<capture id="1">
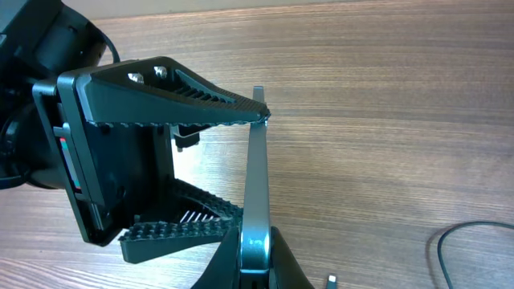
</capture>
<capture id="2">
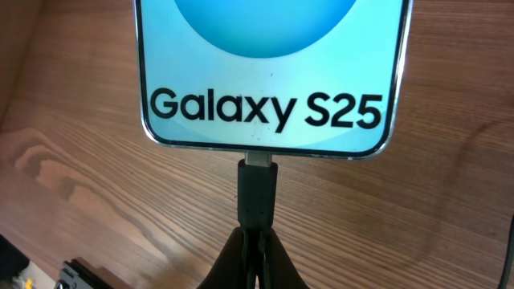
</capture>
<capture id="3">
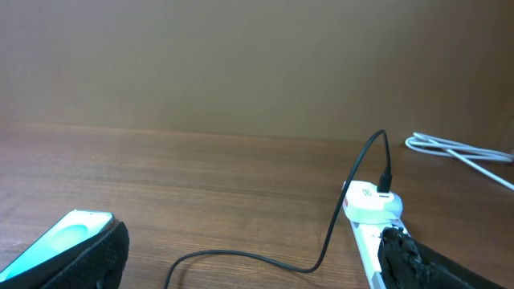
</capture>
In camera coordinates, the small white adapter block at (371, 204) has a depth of 33.0 cm.
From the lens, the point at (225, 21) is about 54.5 cm away.
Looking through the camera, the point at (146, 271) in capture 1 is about 38.8 cm away.
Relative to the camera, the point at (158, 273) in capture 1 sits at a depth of 38.4 cm.
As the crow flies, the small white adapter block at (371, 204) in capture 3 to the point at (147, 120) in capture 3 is 54.8 cm.
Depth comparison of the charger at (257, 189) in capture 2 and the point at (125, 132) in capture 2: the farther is the point at (125, 132) in capture 2.
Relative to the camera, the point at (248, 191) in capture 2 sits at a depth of 8.8 cm.
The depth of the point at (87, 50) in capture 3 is 59.2 cm.
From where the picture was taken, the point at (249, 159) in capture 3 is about 54.1 cm away.
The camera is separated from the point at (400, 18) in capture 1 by 44.8 cm.
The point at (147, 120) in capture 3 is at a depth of 65.6 cm.
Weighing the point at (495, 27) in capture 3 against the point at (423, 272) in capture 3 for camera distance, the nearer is the point at (423, 272) in capture 3.
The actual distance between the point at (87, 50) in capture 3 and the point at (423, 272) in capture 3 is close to 72.1 cm.
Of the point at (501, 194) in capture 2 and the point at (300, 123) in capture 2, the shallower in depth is the point at (300, 123) in capture 2.
